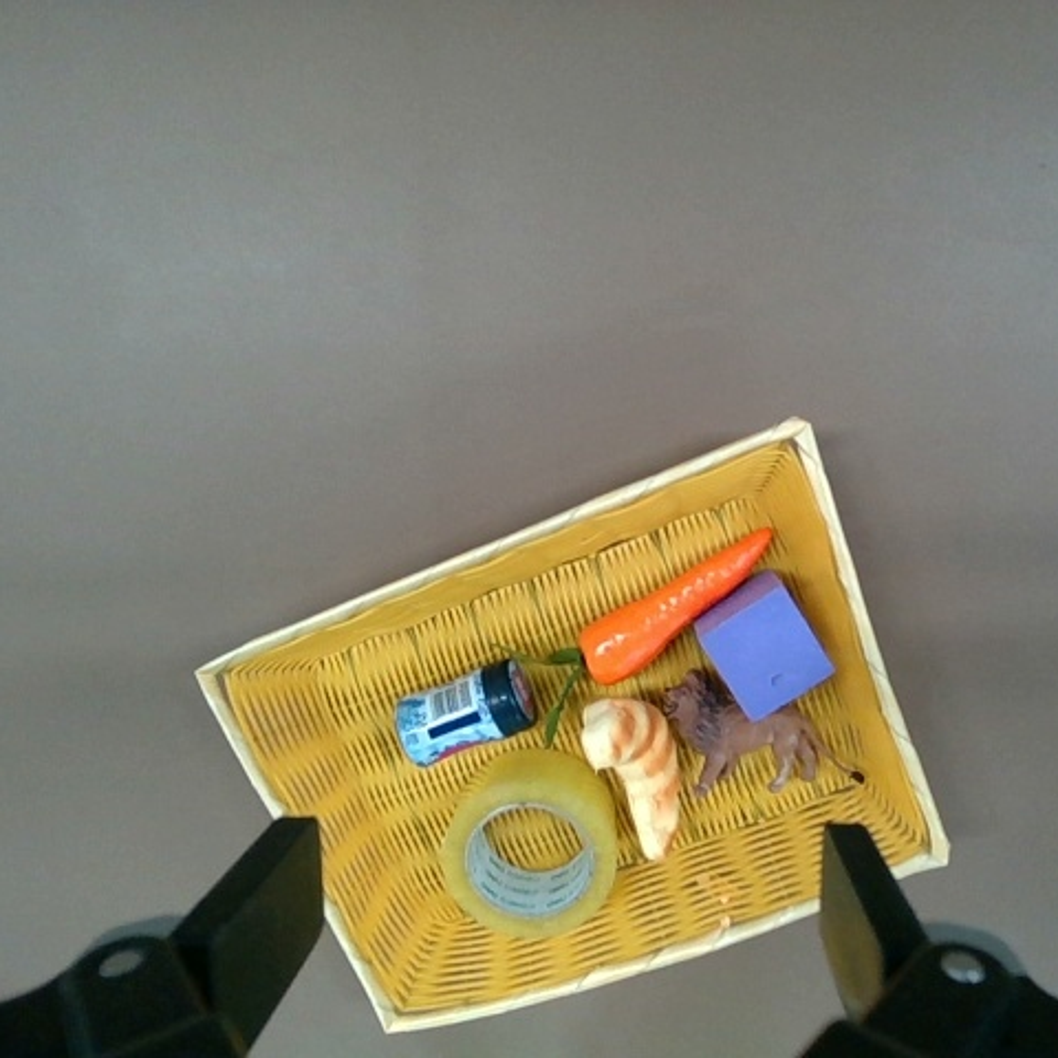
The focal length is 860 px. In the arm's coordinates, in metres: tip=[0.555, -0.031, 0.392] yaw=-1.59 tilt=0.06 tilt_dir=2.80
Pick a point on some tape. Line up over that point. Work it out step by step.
Tape: at (521, 902)
Spot straight below the gripper: (623, 530)
Gap right in the picture ≈ -0.070 m
Gap up in the picture ≈ -0.248 m
Picture right, in the arm's axes = (cos(yaw), sin(yaw)) = (cos(-1.59), sin(-1.59)) = (-0.019, -1.000)
Picture up, in the arm's axes = (-sin(yaw), cos(yaw)) = (1.000, -0.019)
Move = gap right * picture right + gap up * picture up = -0.070 * (-0.019, -1.000) + (-0.248) * (1.000, -0.019) = (-0.247, 0.075) m
New position = tip + move = (0.555, -0.031) + (-0.247, 0.075) = (0.308, 0.044) m
Length of the move = sqrt((-0.247)^2 + 0.075^2) = 0.258 m
Lined up before moving (within 0.02 m)? 0.258 >= 0.02, so no
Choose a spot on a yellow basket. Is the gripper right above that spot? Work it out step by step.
Yellow basket: at (305, 695)
Spot straight below the gripper: (623, 530)
Gap right in the picture ≈ -0.212 m
Gap up in the picture ≈ -0.113 m
Picture right, in the arm's axes = (cos(yaw), sin(yaw)) = (cos(-1.59), sin(-1.59)) = (-0.019, -1.000)
Picture up, in the arm's axes = (-sin(yaw), cos(yaw)) = (1.000, -0.019)
Move = gap right * picture right + gap up * picture up = -0.212 * (-0.019, -1.000) + (-0.113) * (1.000, -0.019) = (-0.109, 0.214) m
New position = tip + move = (0.555, -0.031) + (-0.109, 0.214) = (0.446, 0.183) m
Length of the move = sqrt((-0.109)^2 + 0.214^2) = 0.240 m
Lined up (within 0.02 m)? 0.240 >= 0.02, so no
